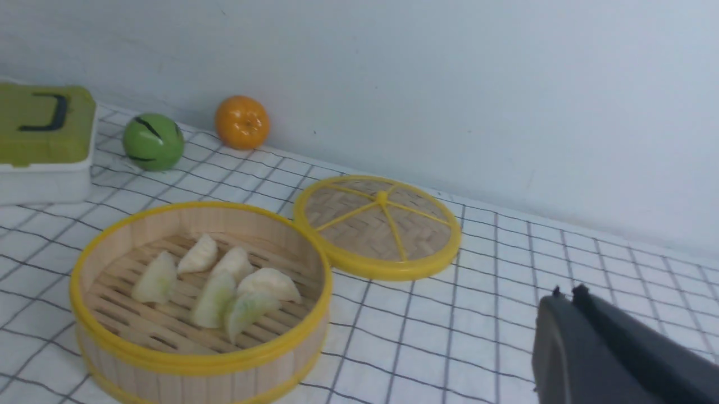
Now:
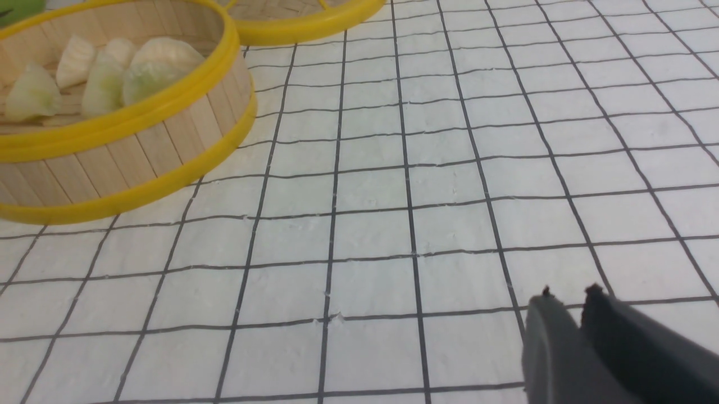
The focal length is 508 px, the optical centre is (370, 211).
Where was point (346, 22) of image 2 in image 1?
[416, 274]
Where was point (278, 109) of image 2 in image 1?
[342, 352]
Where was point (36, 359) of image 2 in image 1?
out of view
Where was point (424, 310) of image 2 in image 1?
out of view
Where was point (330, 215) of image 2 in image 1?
out of view
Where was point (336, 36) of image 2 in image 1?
[405, 284]
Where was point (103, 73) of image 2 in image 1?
[220, 286]
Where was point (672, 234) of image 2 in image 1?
out of view
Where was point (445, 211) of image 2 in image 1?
out of view
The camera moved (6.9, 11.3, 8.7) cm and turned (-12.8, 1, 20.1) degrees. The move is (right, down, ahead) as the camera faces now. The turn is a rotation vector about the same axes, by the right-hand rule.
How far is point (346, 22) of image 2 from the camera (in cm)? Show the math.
In image 1: (416, 274)
Lens distortion: small
Corrected for the turn = (416, 274) rotated by (12.8, -1, -20.1) degrees = (406, 144)
Disparity in y = 144 - 22 = 122 px
Pixels from centre = 144 - 211 = -67 px
Depth = (focal length * move down - pixels from centre * move ahead) / disparity = (508 * 11.3 - (-67) * 8.7) / 122 = (5740.4 - (-582.9)) / 122 = 6323.3 / 122 = 51.8 cm
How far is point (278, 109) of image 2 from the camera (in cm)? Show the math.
In image 1: (342, 352)
Lens distortion: small
Corrected for the turn = (342, 352) rotated by (12.8, -1, -20.1) degrees = (363, 240)
Disparity in y = 240 - 109 = 131 px
Pixels from centre = 240 - 211 = 29 px
Depth = (focal length * move down - pixels from centre * move ahead) / disparity = (508 * 11.3 - 29 * 8.7) / 131 = (5740.4 - 252.3) / 131 = 5488.1 / 131 = 41.9 cm
